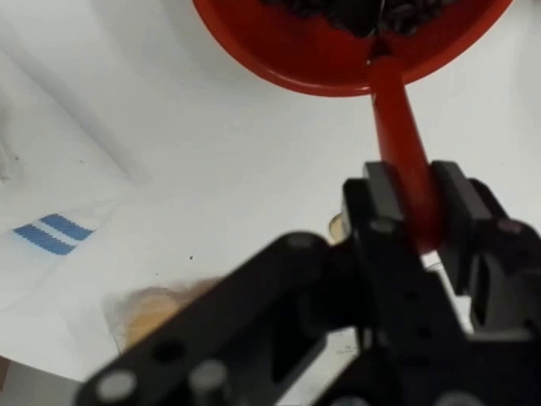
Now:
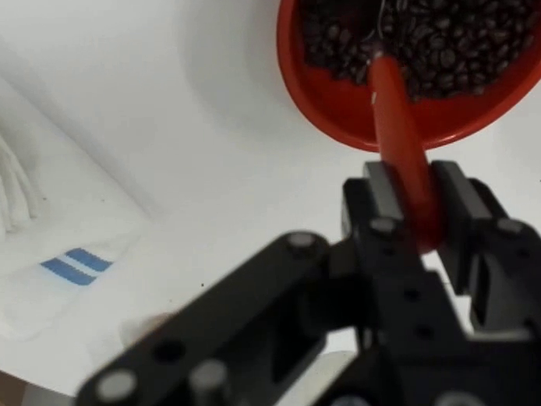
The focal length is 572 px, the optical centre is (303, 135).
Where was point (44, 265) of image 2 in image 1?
[17, 232]
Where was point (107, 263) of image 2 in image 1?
[88, 232]
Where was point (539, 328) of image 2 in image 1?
on the gripper
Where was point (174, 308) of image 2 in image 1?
[163, 287]
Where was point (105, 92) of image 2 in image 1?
[83, 40]
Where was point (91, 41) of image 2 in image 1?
out of view
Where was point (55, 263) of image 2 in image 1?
[30, 230]
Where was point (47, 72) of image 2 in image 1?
[17, 15]
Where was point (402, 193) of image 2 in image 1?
on the gripper
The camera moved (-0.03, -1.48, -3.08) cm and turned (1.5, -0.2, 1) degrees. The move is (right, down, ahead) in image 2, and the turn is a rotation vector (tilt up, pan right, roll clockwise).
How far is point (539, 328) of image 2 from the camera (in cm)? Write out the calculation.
Match in image 1: it moves with the camera, so can't triangulate
Estimated depth ≈ 9.3 cm
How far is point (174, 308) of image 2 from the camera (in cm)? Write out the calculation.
Match in image 1: (163, 287)
Lens distortion: small
With the camera's turn undone = (163, 287) rotated by (-1.5, 0.2, -1) degrees = (167, 305)
Parallax in x = 167 − 174 = -7 px, too small to triangulate
Estimated depth ≈ 44.8 cm
